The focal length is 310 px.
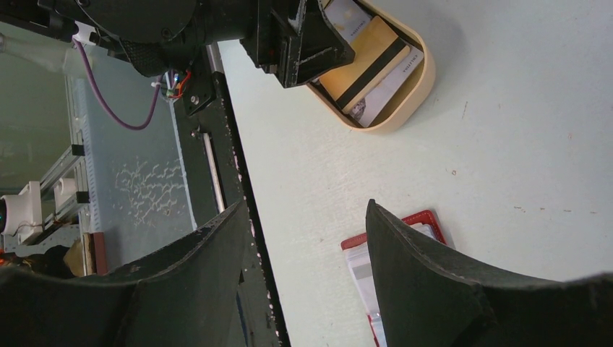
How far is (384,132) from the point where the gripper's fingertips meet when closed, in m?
0.179

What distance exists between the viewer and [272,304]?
401 mm

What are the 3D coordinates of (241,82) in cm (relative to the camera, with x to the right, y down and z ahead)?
(-9.9, -13.3, 45.3)

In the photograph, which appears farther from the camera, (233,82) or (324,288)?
(233,82)

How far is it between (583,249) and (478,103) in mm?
138

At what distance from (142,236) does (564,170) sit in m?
0.631

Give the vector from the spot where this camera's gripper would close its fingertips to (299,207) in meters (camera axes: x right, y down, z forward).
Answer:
(-0.010, 0.024, 0.234)

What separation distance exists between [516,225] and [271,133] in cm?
28.9

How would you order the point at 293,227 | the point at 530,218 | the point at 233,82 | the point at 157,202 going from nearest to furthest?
1. the point at 530,218
2. the point at 293,227
3. the point at 233,82
4. the point at 157,202

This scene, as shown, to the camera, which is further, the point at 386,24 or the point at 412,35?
the point at 386,24

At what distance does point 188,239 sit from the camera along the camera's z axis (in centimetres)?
9.7

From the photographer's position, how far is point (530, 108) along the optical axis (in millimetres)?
252

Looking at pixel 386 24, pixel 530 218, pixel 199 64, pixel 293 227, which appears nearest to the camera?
pixel 530 218

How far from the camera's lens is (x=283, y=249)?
0.395 m

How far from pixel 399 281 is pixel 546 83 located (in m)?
0.246

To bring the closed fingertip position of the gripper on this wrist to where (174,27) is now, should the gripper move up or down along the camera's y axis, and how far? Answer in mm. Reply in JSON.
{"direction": "up", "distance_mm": 94}

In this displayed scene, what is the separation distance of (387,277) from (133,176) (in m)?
0.631

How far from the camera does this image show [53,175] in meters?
0.838

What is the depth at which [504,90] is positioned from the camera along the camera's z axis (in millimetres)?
264

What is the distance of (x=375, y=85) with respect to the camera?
0.990ft

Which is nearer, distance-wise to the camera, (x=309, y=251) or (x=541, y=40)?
(x=541, y=40)

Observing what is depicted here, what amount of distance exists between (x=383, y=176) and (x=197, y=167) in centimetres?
30.9

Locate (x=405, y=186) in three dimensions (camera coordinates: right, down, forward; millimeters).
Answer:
(96, 12, 309)

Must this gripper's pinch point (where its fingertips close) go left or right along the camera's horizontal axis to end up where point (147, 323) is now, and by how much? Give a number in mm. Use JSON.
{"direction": "left", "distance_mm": 28}

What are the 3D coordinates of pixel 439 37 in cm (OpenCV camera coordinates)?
(12.4, -13.0, 29.6)

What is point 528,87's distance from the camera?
25.4cm

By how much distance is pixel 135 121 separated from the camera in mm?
619
